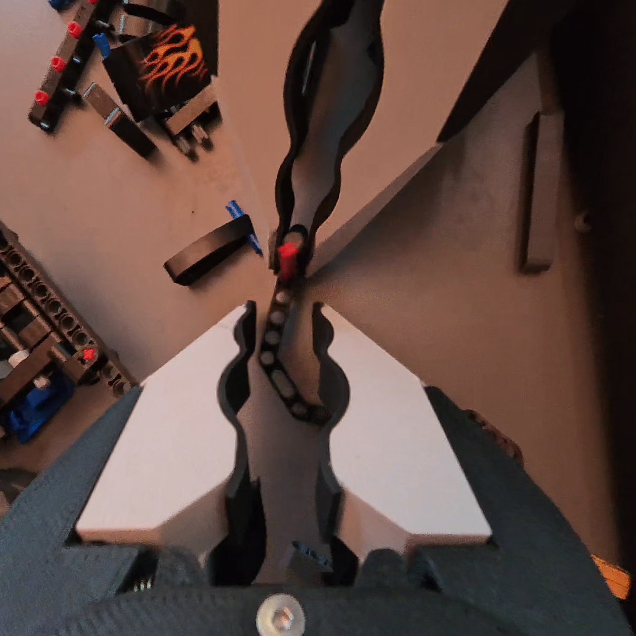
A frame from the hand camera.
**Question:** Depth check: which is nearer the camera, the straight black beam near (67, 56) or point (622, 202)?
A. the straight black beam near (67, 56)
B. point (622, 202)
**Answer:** B

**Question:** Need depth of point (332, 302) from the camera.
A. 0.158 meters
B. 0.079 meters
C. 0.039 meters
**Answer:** A

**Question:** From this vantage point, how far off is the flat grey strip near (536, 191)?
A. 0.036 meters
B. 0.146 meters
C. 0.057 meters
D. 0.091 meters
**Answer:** B

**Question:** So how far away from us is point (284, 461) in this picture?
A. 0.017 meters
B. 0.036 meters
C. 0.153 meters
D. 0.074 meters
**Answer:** C

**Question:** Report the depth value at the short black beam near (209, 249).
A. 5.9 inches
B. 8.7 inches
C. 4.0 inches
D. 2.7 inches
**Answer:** A

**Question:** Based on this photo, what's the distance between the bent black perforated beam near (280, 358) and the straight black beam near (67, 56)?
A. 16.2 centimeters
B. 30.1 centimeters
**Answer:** A

